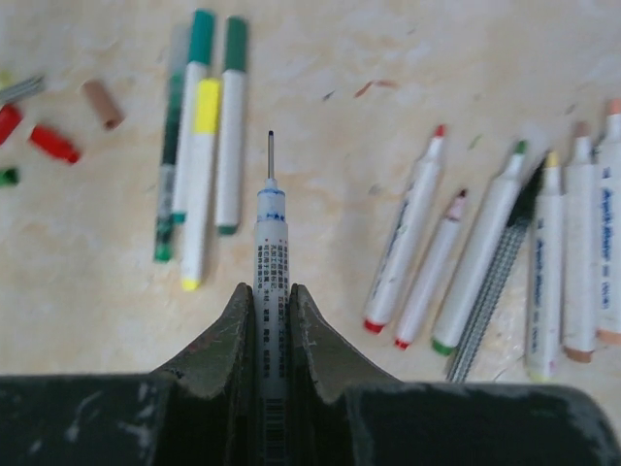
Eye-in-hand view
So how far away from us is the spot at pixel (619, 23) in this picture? Approx. 19.9 cm.
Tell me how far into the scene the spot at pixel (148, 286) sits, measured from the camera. Approx. 26.3 cm.
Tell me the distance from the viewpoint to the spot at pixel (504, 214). Approx. 20.6 cm.
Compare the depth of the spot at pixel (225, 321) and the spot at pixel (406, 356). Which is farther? The spot at pixel (406, 356).
